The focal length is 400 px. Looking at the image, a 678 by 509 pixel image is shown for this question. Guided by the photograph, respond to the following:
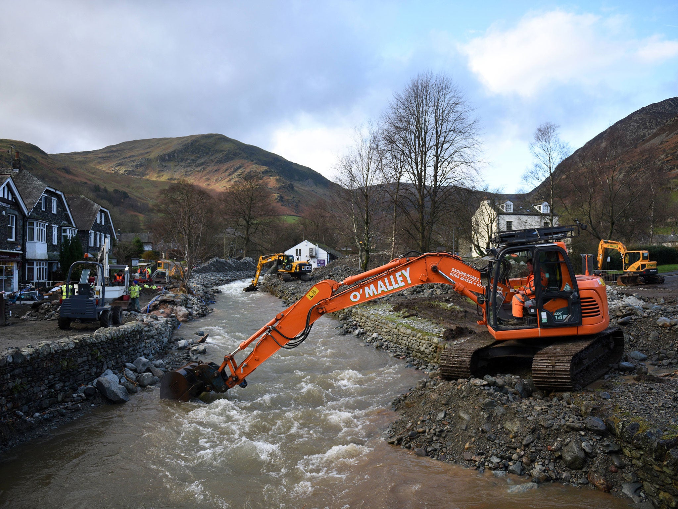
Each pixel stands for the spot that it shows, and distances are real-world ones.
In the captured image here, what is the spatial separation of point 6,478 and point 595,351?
32.7 ft

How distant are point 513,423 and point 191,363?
20.7 ft

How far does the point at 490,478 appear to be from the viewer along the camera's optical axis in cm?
532

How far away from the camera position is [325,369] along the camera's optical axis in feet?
36.4

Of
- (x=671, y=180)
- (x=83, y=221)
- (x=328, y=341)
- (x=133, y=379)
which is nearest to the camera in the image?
(x=133, y=379)

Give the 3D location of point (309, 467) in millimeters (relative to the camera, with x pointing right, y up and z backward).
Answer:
(-457, -3286, -6152)

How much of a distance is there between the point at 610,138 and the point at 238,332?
30.2 meters

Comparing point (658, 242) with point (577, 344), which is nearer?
point (577, 344)

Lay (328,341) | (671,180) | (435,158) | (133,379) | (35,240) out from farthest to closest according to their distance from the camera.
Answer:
(671,180) → (35,240) → (435,158) → (328,341) → (133,379)

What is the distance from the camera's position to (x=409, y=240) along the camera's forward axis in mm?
25469

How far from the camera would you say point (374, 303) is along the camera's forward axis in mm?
18328

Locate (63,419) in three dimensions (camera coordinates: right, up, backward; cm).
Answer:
(-535, -319, -773)

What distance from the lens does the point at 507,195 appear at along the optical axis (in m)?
38.5

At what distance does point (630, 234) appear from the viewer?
30.3 metres

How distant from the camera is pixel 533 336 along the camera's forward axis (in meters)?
7.13

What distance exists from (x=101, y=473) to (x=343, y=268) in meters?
26.4

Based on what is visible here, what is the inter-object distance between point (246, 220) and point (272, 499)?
55.9 metres

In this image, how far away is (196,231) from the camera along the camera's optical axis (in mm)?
33500

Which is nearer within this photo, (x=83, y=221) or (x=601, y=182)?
(x=601, y=182)

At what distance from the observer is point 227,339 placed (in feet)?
48.9

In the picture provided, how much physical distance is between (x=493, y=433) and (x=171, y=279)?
29.1 metres

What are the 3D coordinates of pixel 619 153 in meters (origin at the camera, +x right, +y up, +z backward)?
(20.48, 7.32, -29.08)

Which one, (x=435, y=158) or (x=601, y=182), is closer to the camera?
(x=435, y=158)
